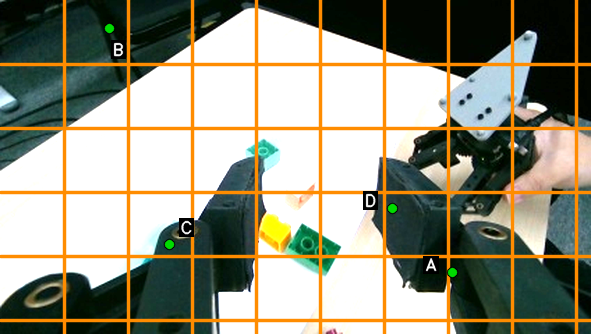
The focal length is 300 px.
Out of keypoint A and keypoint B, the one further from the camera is keypoint B.
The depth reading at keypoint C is 7 cm.
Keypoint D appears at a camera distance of 9 cm.
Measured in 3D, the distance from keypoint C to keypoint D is 6 cm.
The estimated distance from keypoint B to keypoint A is 130 cm.
